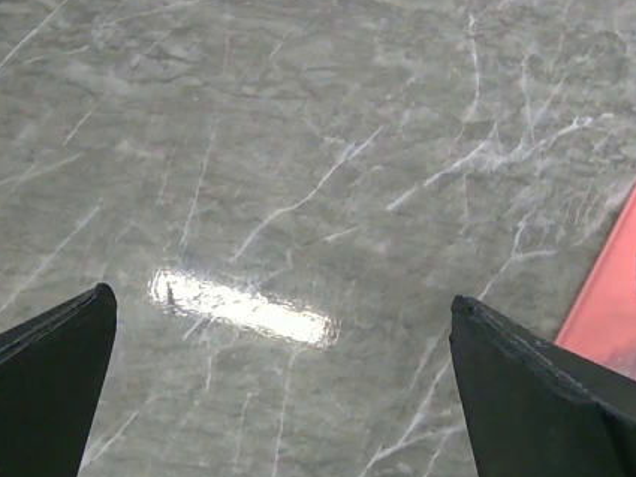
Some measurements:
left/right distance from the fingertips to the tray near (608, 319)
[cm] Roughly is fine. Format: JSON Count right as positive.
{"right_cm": 19}
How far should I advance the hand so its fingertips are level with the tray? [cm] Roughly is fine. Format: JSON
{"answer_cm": 11}
